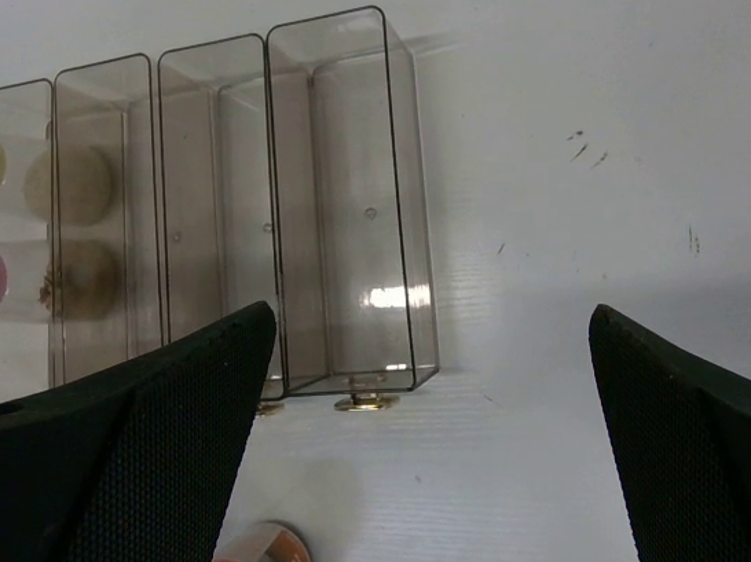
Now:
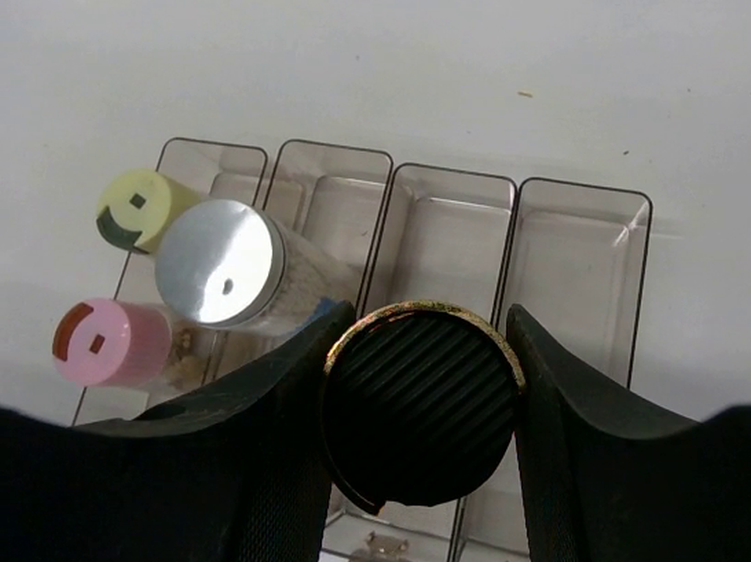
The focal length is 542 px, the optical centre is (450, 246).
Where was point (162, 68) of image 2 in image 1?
out of view
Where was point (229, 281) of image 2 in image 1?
out of view
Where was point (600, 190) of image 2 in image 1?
[339, 17]
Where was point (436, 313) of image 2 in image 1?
moved
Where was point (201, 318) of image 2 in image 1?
out of view
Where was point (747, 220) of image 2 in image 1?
[519, 9]
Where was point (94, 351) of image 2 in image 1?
out of view
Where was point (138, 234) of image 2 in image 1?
out of view
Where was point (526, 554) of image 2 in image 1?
[383, 371]
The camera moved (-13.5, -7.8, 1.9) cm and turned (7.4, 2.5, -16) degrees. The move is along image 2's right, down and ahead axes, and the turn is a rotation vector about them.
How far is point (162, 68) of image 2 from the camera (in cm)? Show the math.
Match in image 1: out of view, so can't triangulate
Depth ~ 45.2 cm
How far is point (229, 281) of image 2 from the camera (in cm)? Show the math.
Match in image 1: out of view, so can't triangulate
Depth ~ 23.3 cm
